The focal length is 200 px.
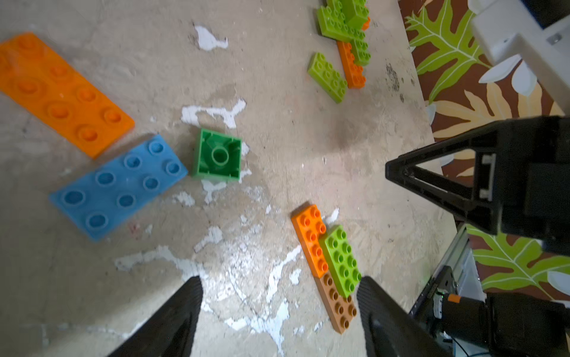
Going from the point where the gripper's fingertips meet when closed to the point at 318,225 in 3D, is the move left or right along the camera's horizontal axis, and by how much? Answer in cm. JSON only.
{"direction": "right", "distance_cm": 3.8}

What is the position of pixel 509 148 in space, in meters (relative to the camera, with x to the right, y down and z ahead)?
(0.130, -0.015, 0.114)

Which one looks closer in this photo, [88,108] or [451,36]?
[88,108]

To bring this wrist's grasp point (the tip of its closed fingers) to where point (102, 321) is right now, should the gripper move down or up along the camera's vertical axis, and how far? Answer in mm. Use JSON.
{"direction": "down", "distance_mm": 28}

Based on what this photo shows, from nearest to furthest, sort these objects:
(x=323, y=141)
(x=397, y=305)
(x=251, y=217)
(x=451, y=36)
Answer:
(x=397, y=305) → (x=251, y=217) → (x=323, y=141) → (x=451, y=36)

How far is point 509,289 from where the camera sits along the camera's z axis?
0.506 meters

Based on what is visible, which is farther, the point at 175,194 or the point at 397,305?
the point at 175,194

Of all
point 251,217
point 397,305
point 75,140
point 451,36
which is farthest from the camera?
point 451,36

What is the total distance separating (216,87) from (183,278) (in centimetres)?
14.8

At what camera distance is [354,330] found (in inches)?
9.34

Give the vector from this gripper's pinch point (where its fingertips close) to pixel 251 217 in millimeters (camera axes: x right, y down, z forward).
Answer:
(-28, -16, 85)

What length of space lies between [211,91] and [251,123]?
43mm

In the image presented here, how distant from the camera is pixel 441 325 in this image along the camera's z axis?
341 millimetres

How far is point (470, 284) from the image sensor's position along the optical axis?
49.9cm

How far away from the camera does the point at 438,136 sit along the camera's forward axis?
0.563 m

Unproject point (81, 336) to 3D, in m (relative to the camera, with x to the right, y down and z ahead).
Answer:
(-0.111, 0.083, 0.110)

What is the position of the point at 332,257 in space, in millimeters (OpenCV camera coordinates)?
(52, 79, 207)

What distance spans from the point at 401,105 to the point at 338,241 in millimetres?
345

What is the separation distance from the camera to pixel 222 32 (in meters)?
0.191

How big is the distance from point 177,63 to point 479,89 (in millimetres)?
655

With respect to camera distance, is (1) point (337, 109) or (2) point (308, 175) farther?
(1) point (337, 109)

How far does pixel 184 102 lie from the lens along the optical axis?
6.35 inches

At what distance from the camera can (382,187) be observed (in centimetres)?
32.2

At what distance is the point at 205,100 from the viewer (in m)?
0.172

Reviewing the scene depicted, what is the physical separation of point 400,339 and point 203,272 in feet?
0.432

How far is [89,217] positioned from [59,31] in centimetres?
11.0

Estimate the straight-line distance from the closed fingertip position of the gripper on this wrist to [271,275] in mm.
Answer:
96
